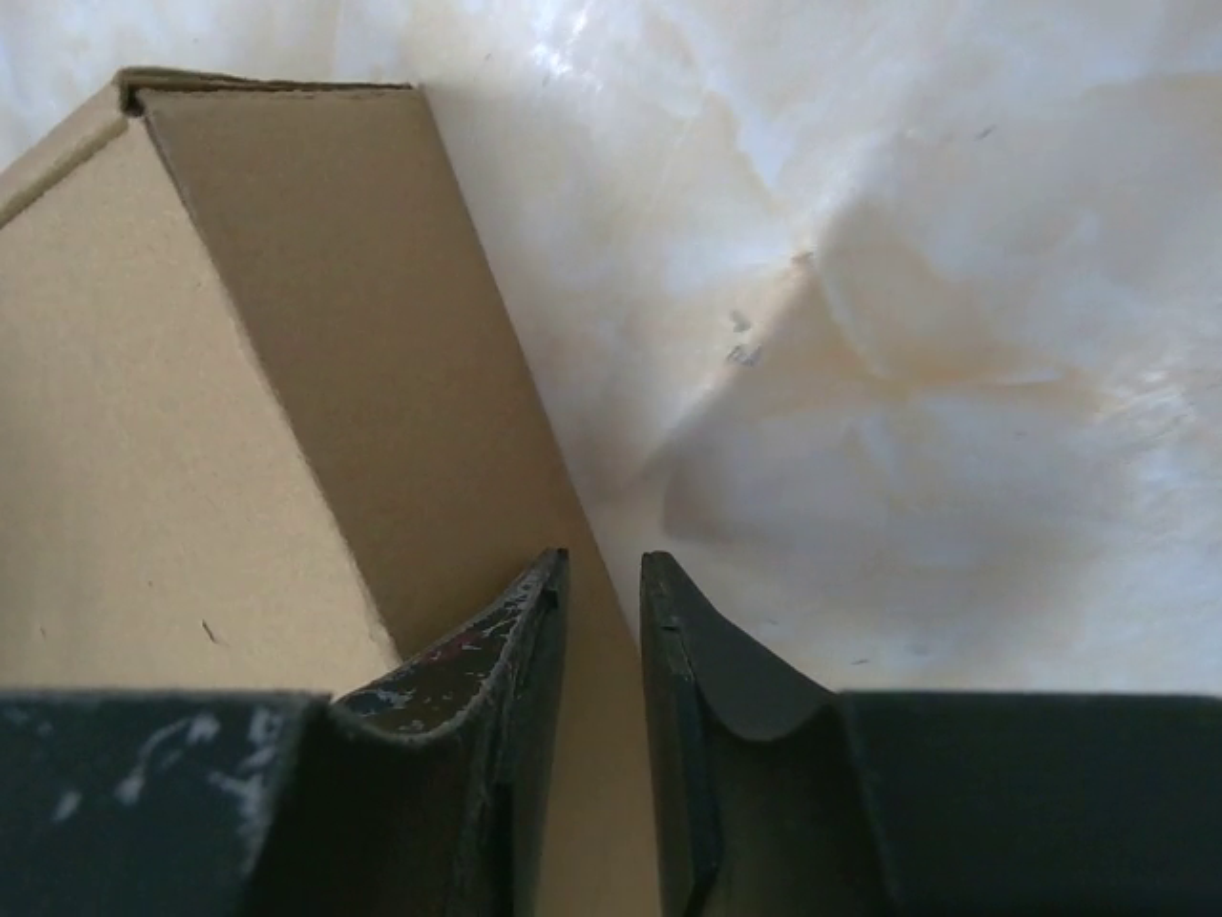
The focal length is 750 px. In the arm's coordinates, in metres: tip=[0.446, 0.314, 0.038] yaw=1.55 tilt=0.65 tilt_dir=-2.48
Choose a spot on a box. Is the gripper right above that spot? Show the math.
Box: pixel (281, 457)
Where the gripper would land: (624, 533)
Error right in the picture ≈ -0.027 m
Error up in the picture ≈ 0.035 m
Picture right, in the arm's axes = (cos(yaw), sin(yaw)) = (cos(1.55), sin(1.55)) = (0.021, 1.000)
Picture up, in the arm's axes = (-sin(yaw), cos(yaw)) = (-1.000, 0.021)
Move = error right * picture right + error up * picture up = -0.027 * (0.021, 1.000) + 0.035 * (-1.000, 0.021) = (-0.036, -0.026) m
Target = tip + move = (0.446, 0.314) + (-0.036, -0.026) = (0.410, 0.288) m
Distance to move = sqrt((-0.036)^2 + (-0.026)^2) = 0.044 m
Lined up (within 0.02 m)? 0.044 >= 0.02, so no
